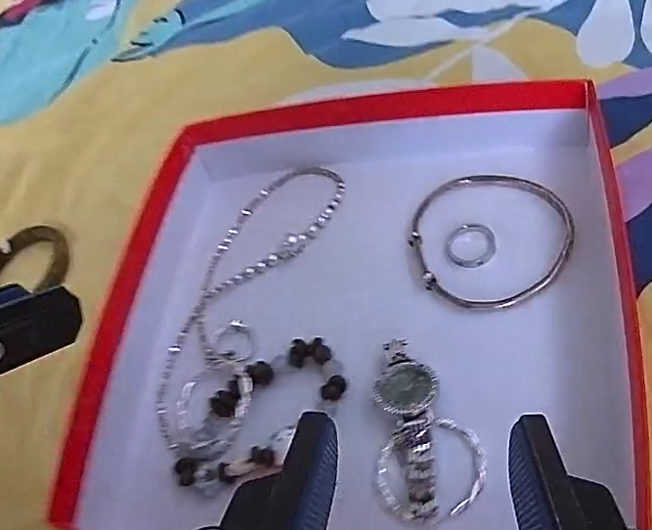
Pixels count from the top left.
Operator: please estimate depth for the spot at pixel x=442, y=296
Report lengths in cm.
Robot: The range from the camera to the spot at pixel x=442, y=296 is 23.8 cm.
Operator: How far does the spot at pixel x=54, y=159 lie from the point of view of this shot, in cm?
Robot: The camera is separated from the spot at pixel x=54, y=159 by 40.6 cm.
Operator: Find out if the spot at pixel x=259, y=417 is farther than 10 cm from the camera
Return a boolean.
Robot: true
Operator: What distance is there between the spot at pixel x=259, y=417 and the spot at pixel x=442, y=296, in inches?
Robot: As the crow flies, the spot at pixel x=259, y=417 to the spot at pixel x=442, y=296 is 3.4 in.
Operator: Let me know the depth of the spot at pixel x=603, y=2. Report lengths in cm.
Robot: In camera coordinates, the spot at pixel x=603, y=2 has a depth of 31.7 cm.
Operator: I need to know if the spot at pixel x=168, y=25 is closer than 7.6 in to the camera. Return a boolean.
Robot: false
